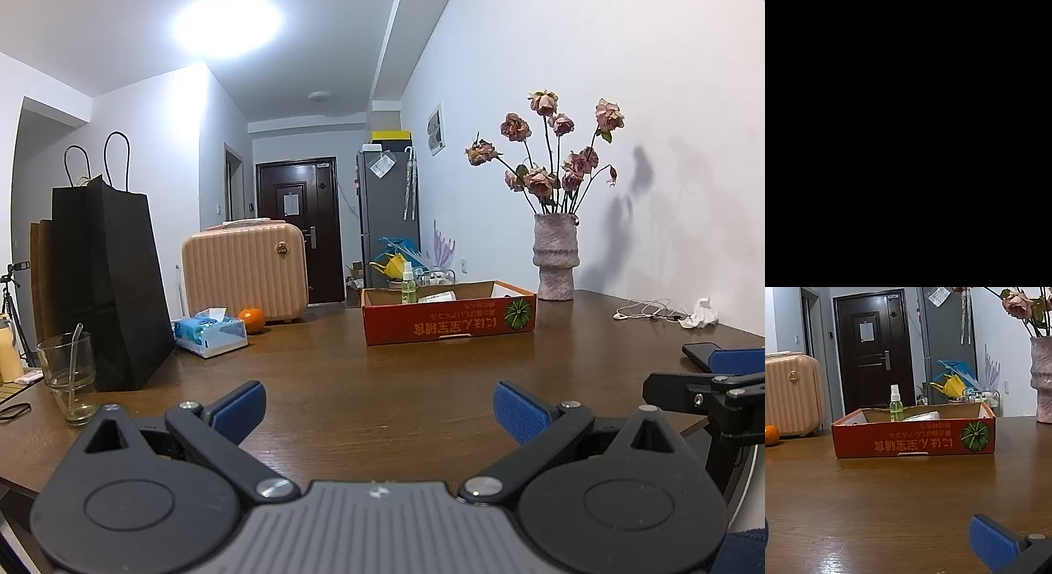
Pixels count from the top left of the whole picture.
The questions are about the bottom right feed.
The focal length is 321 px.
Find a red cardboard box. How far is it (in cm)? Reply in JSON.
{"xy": [912, 442], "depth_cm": 62.4}
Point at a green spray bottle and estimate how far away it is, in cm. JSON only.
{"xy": [895, 403], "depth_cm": 80.3}
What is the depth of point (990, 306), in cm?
228.0
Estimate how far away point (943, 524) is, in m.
0.358
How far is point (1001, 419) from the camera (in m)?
0.901
